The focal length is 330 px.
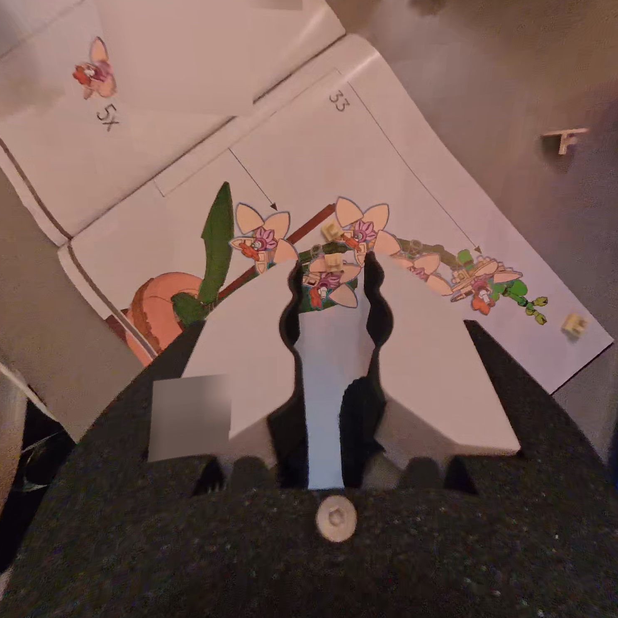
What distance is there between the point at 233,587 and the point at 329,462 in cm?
11.3

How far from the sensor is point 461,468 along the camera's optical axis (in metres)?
0.060

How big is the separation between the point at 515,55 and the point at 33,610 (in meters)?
0.237

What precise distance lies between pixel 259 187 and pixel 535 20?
162mm

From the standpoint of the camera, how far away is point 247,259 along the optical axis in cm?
16.1

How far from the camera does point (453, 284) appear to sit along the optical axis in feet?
0.490

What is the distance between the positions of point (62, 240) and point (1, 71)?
0.097 m

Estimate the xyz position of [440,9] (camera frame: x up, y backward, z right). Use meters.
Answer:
(0.152, -0.153, 0.066)

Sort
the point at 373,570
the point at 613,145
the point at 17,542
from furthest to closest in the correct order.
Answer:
the point at 17,542, the point at 613,145, the point at 373,570

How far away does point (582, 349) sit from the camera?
141mm

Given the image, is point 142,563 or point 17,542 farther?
point 17,542

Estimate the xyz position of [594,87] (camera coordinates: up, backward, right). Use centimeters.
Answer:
(10.9, -14.4, 13.9)

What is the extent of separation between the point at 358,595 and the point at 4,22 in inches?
11.11

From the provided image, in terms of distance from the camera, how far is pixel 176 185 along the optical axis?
165mm

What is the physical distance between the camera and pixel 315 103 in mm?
158

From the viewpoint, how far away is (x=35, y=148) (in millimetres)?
175

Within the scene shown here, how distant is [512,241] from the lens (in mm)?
146

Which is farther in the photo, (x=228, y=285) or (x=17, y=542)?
(x=17, y=542)

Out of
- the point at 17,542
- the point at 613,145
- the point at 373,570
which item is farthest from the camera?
the point at 17,542

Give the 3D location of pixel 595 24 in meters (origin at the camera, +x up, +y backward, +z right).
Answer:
(0.142, -0.144, 0.142)

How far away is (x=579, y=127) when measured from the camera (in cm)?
14.4

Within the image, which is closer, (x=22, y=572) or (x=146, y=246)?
(x=22, y=572)

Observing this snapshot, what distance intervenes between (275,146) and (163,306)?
0.308 feet
